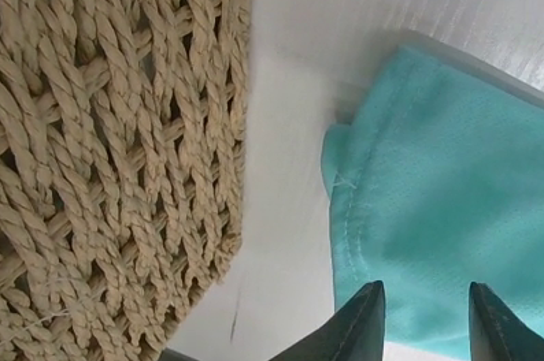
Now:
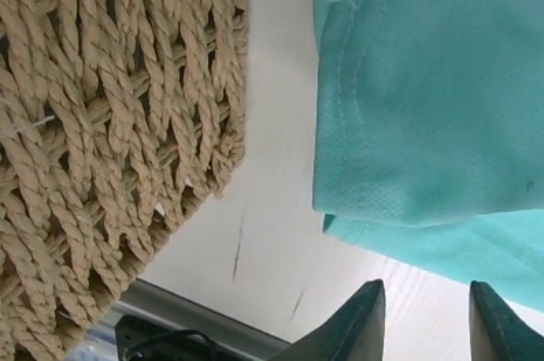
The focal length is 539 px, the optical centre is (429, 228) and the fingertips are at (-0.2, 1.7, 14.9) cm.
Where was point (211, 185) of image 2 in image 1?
[213, 275]
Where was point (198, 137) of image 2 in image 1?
[203, 244]
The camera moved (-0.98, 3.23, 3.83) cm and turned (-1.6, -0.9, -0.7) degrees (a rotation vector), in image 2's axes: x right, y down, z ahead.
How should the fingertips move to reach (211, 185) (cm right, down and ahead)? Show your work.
Same point in image 1: (213, 275)
Lens distortion: small
Corrected for the turn = (213, 275) rotated by (1.6, 0.9, 0.7) degrees = (223, 257)
Disparity in y = 257 - 185 = 72 px
Pixels from centre = 257 - 228 = 29 px
Depth = (focal length * move down - pixels from centre * move ahead) / disparity = (539 * 3.23 - 29 * 3.83) / 72 = (1740.97 - 111.07) / 72 = 1629.9 / 72 = 22.6 cm
Right of the camera = (x - centre x) * depth / focal length = (211 - 429) * 22.6 / 539 = -9.1 cm
Down from the camera = (y - centre y) * depth / focal length = (185 - 228) * 22.6 / 539 = -1.8 cm
Offset = (right, down, depth) - fingertips = (-9.1, -1.8, 22.6) - (-0.2, 1.7, 14.9) = (-8.9, -3.5, 7.7) cm
Is that point where the fingertips would close? no
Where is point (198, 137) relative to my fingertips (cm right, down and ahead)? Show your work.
Same point in image 1: (203, 244)
Lens distortion: small
Corrected for the turn = (203, 244) rotated by (1.6, 0.9, 0.7) degrees = (213, 226)
Disparity in y = 226 - 137 = 89 px
Pixels from centre = 226 - 228 = -2 px
Depth = (focal length * move down - pixels from centre * move ahead) / disparity = (539 * 3.23 - (-2) * 3.83) / 89 = (1740.97 - (-7.66)) / 89 = 1748.63 / 89 = 19.6 cm
Right of the camera = (x - centre x) * depth / focal length = (198 - 429) * 19.6 / 539 = -8.4 cm
Down from the camera = (y - centre y) * depth / focal length = (137 - 228) * 19.6 / 539 = -3.3 cm
Offset = (right, down, depth) - fingertips = (-8.4, -3.3, 19.6) - (-0.2, 1.7, 14.9) = (-8.2, -5.0, 4.7) cm
Is that point where the fingertips would close? no
